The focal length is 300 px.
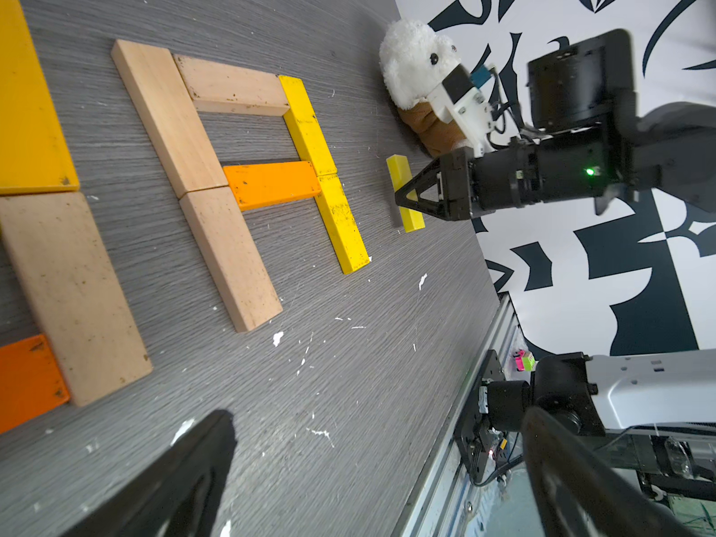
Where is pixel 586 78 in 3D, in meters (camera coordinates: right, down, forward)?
(0.177, -0.138, 0.220)

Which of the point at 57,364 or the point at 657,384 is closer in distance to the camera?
the point at 57,364

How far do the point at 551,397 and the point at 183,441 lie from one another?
40.1 cm

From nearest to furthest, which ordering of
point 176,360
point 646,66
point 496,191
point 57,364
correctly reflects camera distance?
point 57,364 → point 176,360 → point 496,191 → point 646,66

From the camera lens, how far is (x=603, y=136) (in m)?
0.235

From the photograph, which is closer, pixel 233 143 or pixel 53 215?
pixel 53 215

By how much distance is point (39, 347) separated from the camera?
0.129m

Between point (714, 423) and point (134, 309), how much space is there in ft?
1.780

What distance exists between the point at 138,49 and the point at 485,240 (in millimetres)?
668

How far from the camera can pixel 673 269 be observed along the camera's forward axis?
520 millimetres

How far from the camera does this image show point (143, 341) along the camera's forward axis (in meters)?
0.167

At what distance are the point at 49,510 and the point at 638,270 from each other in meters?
0.788

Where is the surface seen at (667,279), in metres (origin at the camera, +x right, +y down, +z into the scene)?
(0.572, 0.019, 0.530)

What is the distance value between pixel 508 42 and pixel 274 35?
504 mm

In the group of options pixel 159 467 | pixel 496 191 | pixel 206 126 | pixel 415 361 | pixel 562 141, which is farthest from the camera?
pixel 415 361

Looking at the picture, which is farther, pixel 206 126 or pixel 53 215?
pixel 206 126

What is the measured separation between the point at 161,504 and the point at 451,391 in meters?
0.388

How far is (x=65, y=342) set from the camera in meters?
0.134

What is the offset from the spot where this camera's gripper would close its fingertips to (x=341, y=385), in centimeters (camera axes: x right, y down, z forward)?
(-1.7, 4.8, 16.7)

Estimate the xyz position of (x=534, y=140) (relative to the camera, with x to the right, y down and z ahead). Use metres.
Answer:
(0.168, -0.114, 0.275)

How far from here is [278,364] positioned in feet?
0.734

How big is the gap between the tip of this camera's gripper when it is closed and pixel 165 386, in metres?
0.132

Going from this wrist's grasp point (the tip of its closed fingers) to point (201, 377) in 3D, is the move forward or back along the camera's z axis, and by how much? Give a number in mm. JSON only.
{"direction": "forward", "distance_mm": 88}

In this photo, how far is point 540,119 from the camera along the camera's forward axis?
0.248 m

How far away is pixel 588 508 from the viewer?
0.218 feet

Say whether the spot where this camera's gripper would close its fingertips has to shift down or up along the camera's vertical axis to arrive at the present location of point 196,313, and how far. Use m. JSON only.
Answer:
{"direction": "up", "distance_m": 0.022}

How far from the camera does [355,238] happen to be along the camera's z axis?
30.1 cm
